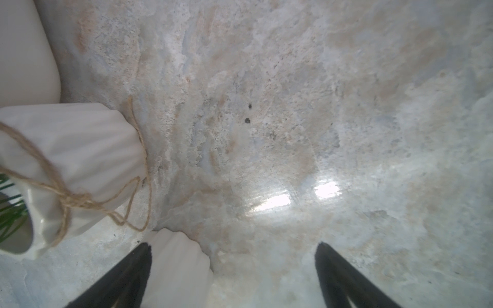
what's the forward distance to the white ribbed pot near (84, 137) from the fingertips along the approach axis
Looks like 0.042 metres.
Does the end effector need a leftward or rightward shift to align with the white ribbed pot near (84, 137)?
For the white ribbed pot near (84, 137), it's left.
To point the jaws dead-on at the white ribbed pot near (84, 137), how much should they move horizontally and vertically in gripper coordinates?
You'd move 0.099 metres left and 0.047 metres up.
